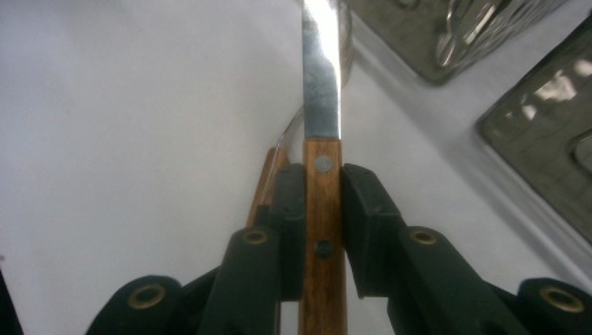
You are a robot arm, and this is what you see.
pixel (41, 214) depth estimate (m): 0.156
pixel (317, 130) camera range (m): 0.089
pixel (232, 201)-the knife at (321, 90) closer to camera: knife at (321, 90)
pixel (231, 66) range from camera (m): 0.191
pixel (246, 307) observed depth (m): 0.047
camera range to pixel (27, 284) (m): 0.144
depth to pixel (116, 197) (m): 0.160
